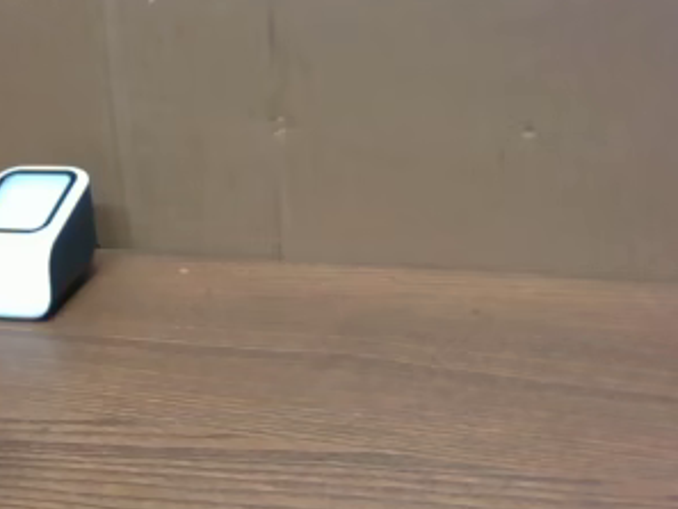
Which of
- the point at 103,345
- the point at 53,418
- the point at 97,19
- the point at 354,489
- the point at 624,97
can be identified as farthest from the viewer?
the point at 97,19

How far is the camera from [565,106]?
0.571 m

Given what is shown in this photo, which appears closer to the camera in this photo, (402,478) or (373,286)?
(402,478)

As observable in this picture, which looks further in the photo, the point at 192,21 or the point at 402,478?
the point at 192,21

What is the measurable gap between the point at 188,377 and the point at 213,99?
0.831 feet

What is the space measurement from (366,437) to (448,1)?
0.322 meters

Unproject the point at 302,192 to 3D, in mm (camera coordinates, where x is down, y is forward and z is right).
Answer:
(-51, 632, -33)

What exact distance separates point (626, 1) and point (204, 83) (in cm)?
31.3

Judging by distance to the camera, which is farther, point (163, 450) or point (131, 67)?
point (131, 67)

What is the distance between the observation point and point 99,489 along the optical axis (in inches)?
14.58

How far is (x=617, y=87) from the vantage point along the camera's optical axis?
56.0 cm

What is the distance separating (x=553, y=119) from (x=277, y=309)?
0.247m

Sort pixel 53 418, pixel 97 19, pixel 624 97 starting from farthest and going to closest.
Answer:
pixel 97 19 → pixel 624 97 → pixel 53 418

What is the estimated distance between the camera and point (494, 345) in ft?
1.686

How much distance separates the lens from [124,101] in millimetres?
631

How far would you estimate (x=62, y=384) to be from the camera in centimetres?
46.4

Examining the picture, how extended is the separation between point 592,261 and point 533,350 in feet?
0.449

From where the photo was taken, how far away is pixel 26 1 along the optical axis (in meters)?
0.614

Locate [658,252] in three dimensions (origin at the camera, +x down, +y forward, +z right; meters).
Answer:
(0.000, 0.599, 0.240)

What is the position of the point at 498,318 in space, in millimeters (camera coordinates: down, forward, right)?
(47, 553, 113)

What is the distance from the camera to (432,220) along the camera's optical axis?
2.036 ft

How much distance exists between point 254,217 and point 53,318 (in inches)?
7.63

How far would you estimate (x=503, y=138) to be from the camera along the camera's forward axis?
0.587m
